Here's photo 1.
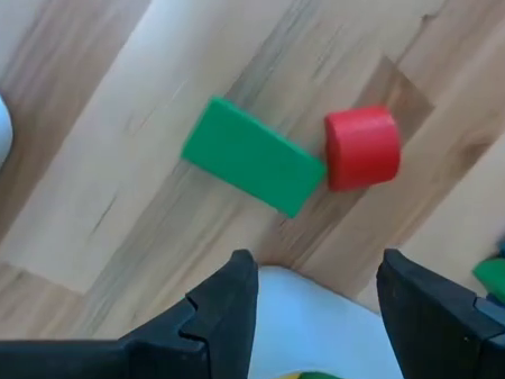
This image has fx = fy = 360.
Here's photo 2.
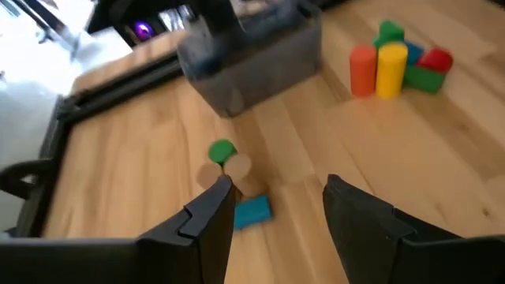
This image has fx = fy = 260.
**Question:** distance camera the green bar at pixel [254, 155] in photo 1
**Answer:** 15.8 cm.

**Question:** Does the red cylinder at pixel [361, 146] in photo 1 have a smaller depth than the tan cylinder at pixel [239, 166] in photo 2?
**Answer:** Yep.

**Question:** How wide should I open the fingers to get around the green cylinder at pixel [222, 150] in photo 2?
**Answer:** 3.0 cm.

